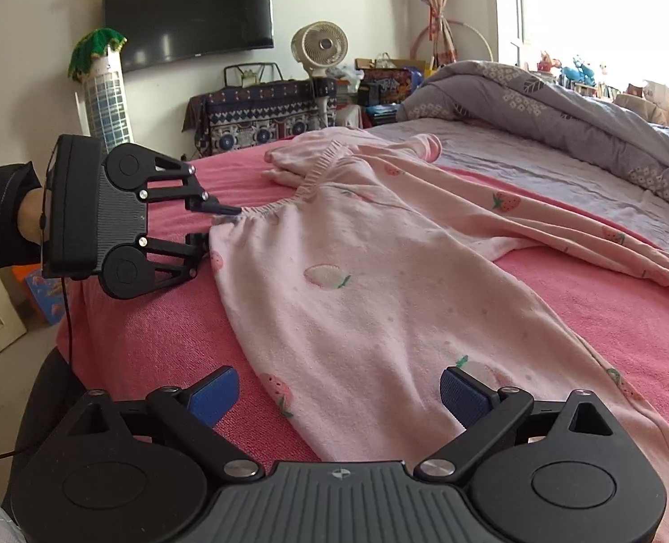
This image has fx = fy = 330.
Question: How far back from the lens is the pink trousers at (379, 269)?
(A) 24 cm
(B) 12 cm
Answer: A

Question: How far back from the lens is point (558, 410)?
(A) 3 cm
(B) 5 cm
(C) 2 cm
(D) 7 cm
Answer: D

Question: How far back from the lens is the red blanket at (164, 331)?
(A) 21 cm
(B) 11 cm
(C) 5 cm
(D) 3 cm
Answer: A

